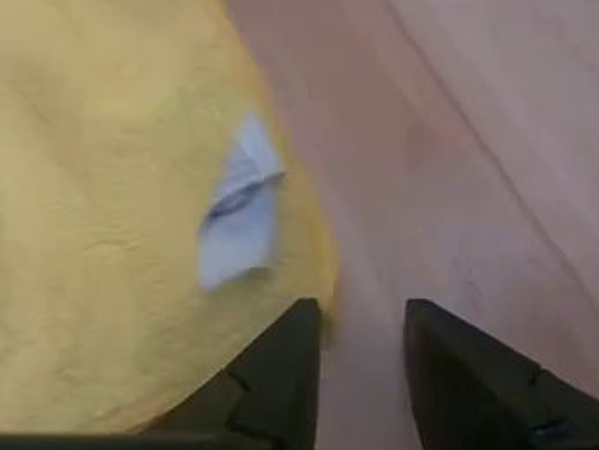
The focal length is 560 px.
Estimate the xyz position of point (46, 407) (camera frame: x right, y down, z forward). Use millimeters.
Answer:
(-53, 38, 117)

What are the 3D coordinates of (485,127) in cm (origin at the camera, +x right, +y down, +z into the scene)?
(4.2, -2.2, 12.7)

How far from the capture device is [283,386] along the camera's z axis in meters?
0.069

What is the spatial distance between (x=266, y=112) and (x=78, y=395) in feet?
0.246

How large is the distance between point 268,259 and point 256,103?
1.57 inches

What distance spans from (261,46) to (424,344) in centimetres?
8.8

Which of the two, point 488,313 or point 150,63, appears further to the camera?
point 150,63

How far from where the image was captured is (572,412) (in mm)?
63

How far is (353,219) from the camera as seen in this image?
12.4 cm

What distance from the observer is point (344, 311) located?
0.388 feet

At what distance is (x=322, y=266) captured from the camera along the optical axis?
120 millimetres

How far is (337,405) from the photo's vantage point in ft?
0.368

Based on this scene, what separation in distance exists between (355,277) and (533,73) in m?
0.064

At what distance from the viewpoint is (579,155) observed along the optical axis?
0.122 m

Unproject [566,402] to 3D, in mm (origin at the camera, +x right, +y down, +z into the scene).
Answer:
(31, 21, 66)

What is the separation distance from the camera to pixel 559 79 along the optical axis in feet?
0.421

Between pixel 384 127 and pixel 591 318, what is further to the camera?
pixel 384 127

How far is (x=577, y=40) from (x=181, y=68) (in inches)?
3.75

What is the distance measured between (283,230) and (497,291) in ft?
0.152

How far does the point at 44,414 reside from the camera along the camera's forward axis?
0.117m

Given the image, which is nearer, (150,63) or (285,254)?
(285,254)
